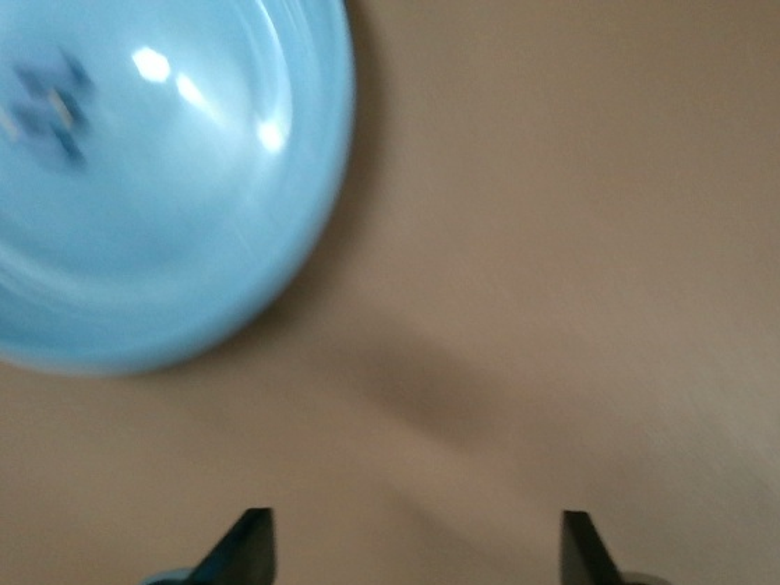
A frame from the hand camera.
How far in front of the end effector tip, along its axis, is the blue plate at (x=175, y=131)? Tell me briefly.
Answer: 0.047m more.
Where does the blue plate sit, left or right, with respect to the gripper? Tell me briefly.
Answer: Looks like left.
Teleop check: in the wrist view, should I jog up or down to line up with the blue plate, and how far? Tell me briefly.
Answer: Target offset 0.136m up.
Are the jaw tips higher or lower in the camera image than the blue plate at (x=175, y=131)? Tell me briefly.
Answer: The jaw tips are lower in the camera image.
